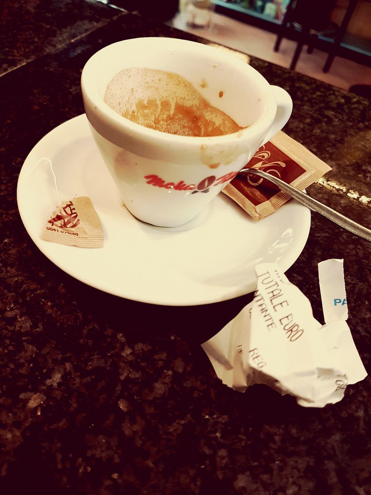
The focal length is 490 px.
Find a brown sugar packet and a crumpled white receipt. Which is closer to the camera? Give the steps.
Brown sugar packet: at (280, 167), depth ≈ 22.9 cm
Crumpled white receipt: at (285, 346), depth ≈ 16.1 cm
Comparison: 16.1 < 22.9
Closer: crumpled white receipt
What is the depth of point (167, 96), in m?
0.229
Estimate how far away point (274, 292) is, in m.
0.170
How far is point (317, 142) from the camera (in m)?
0.288
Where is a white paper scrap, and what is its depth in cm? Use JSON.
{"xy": [333, 290], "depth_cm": 20.0}
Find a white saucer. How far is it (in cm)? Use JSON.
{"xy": [148, 245], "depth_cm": 20.3}
